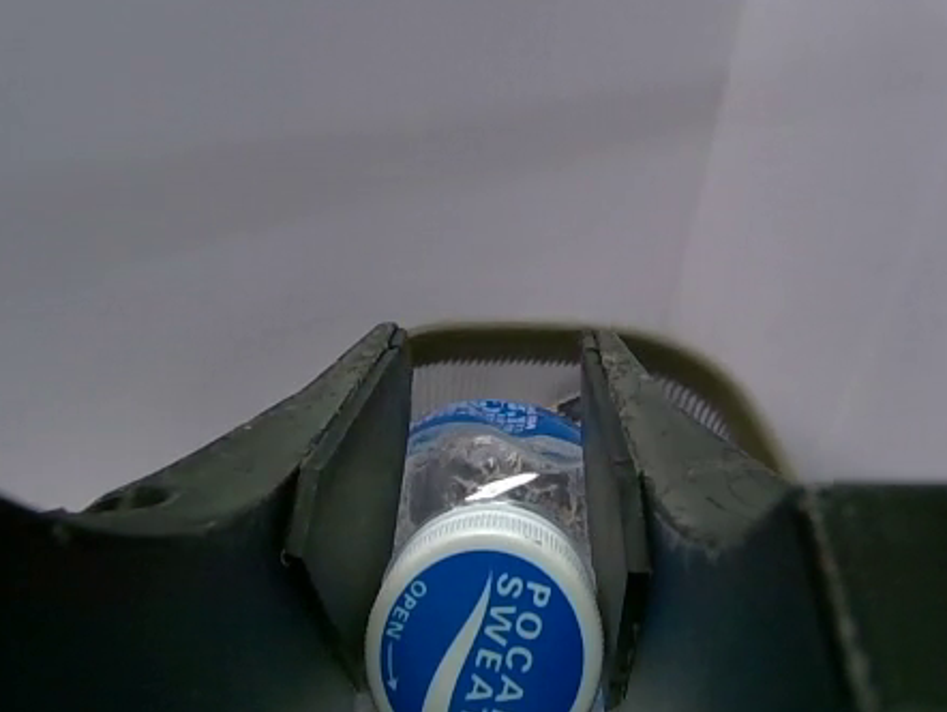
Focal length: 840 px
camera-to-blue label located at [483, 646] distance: 3.9 inches
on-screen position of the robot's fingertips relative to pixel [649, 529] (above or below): above
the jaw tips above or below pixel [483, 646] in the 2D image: above
